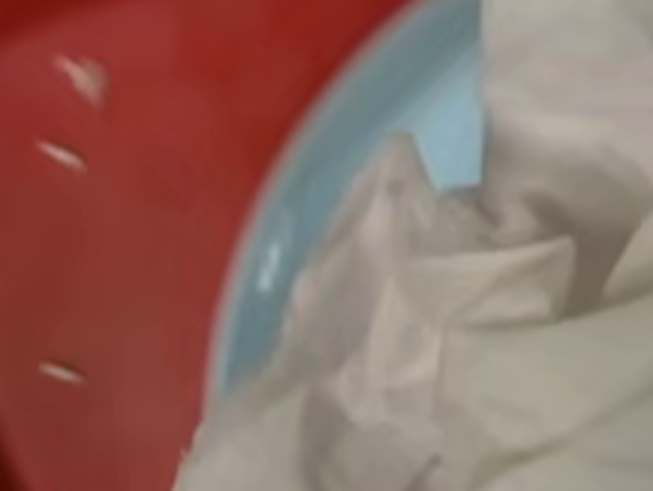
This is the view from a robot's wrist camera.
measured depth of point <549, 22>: 8.5 cm
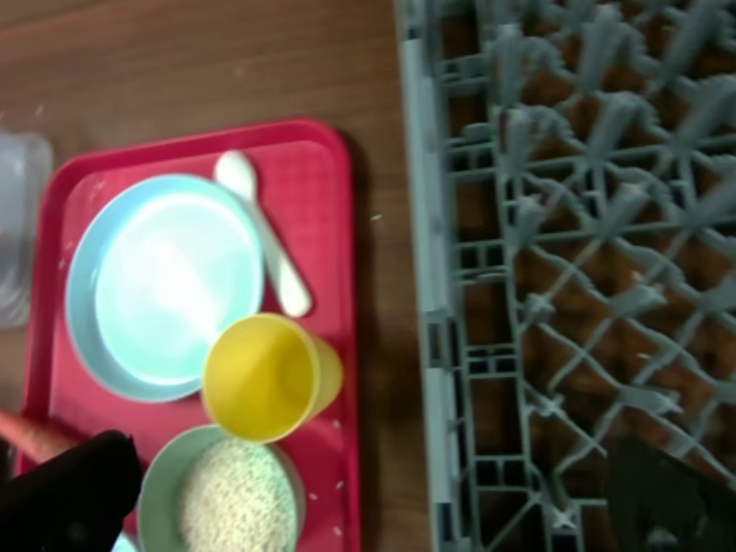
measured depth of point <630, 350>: 32.0 cm
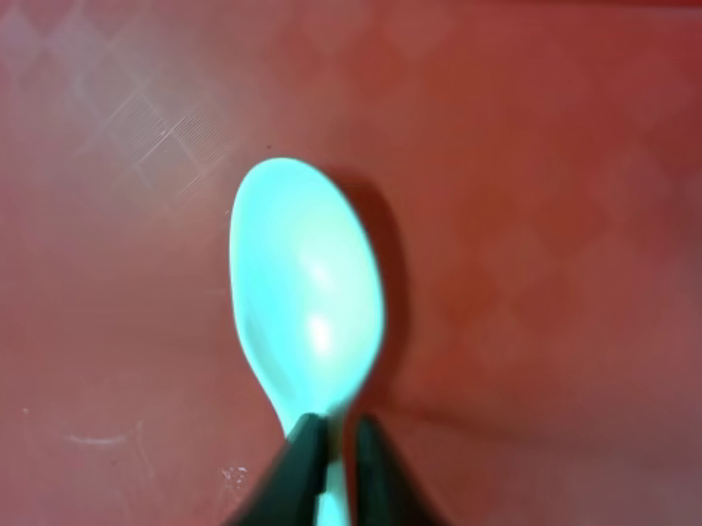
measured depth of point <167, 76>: 10.8 cm
